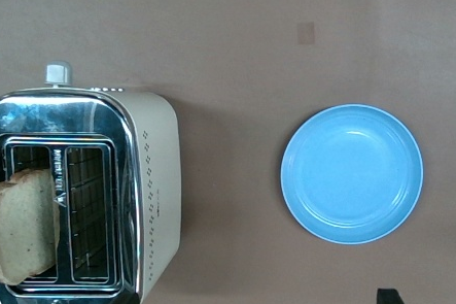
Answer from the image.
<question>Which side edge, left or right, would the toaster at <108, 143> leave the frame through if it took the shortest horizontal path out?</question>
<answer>Left</answer>
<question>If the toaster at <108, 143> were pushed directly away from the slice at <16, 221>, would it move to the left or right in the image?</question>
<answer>Right</answer>
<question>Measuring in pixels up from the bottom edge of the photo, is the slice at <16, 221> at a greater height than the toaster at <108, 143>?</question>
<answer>No</answer>
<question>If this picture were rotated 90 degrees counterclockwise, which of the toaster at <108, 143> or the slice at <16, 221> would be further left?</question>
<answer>The toaster</answer>
